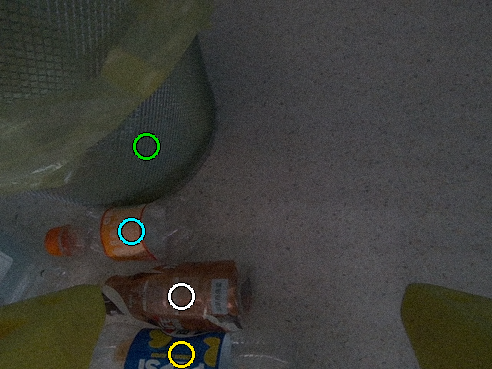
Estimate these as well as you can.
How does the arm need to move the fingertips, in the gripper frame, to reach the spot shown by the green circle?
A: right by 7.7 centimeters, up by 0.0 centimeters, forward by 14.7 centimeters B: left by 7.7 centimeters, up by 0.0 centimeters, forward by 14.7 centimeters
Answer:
B
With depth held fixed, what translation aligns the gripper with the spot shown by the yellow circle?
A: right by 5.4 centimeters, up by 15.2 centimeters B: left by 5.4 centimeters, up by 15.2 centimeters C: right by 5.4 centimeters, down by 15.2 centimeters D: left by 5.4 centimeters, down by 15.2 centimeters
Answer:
D
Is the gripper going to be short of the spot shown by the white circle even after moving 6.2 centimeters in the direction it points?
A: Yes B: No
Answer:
A
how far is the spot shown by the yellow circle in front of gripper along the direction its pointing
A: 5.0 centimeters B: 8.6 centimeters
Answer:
B
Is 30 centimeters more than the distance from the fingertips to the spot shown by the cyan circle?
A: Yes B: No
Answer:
A
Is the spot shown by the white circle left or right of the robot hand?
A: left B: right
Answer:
A
